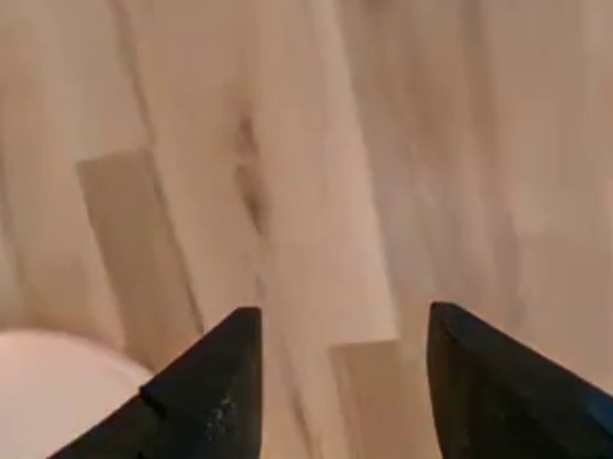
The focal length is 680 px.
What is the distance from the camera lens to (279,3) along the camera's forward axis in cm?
26.7

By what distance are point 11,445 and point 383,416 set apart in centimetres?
20.2

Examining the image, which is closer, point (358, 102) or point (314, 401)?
point (358, 102)

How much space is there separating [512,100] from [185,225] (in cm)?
14.7

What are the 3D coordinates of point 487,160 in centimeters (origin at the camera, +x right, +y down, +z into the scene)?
(7.1, -2.7, 26.7)

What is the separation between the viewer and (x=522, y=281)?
0.28 m

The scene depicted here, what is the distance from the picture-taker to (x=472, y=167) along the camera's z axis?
26.9 cm

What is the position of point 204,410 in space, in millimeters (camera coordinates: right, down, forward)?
(-11, 19, 70)

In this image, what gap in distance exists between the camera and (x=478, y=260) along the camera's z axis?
0.28 meters

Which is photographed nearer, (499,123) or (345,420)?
(499,123)

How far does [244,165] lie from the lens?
0.29 metres

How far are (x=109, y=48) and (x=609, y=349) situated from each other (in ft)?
0.80

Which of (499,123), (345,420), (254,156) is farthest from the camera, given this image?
(345,420)

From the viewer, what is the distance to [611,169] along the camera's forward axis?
0.26 metres

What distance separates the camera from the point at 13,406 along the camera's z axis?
0.35 meters

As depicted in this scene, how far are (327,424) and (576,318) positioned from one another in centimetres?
11.9

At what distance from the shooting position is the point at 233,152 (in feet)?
0.94

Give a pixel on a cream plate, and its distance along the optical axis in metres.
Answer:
(11, 395), 0.348 metres
